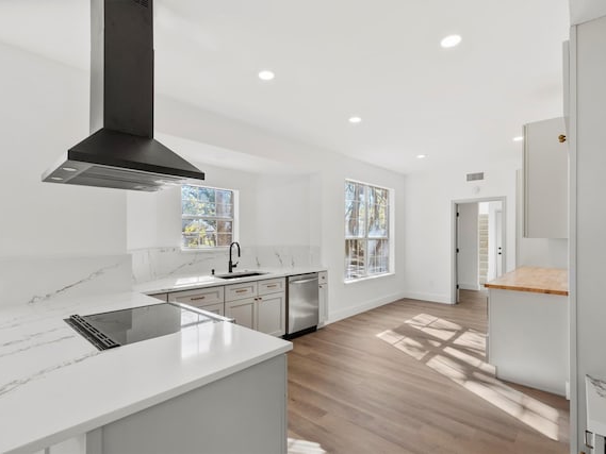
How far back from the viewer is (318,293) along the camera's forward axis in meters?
4.60

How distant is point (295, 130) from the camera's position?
3.94 m

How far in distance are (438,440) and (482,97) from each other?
287 cm

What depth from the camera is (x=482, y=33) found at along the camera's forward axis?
207 centimetres

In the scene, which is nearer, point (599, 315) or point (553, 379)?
point (599, 315)

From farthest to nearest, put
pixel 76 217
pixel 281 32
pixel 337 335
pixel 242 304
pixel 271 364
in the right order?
pixel 337 335 > pixel 242 304 > pixel 76 217 > pixel 281 32 > pixel 271 364

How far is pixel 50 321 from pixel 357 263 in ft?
15.4

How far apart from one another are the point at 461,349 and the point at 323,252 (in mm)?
2126

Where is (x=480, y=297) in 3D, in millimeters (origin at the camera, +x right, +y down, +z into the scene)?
(3804, 1505, 6987)

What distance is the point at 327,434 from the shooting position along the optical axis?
7.36ft

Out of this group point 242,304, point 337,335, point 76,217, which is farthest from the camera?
point 337,335

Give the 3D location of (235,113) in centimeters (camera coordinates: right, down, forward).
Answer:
(-69, -118, 337)

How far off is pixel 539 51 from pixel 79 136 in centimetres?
341

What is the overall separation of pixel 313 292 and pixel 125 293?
8.37 feet

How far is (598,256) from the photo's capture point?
4.73 ft

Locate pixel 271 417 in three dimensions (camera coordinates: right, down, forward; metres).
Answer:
(-0.13, 0.79, 1.35)

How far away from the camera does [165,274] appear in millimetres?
3830

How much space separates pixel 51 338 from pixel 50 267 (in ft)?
3.38

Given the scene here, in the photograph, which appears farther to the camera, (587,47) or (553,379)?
(553,379)

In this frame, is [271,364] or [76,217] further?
[76,217]

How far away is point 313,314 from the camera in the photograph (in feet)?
14.8

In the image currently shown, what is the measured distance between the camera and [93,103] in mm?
1738

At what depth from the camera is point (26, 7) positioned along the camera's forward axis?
1.84 m
